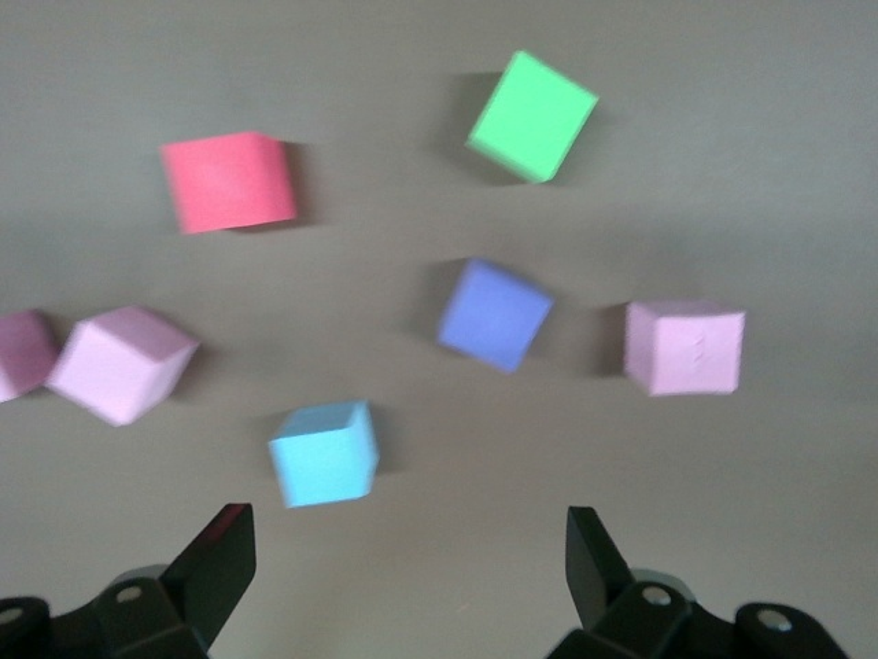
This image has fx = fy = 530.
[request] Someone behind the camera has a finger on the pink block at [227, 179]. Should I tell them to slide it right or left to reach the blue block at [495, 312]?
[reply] Right.
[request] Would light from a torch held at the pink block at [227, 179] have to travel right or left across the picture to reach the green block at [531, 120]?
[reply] Right.
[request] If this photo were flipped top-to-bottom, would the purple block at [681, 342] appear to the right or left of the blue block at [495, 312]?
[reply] Right.
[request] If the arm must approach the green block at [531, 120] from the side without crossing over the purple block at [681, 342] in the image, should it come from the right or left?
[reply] Left.
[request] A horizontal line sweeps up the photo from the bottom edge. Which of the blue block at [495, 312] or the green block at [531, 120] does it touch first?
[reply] The blue block.
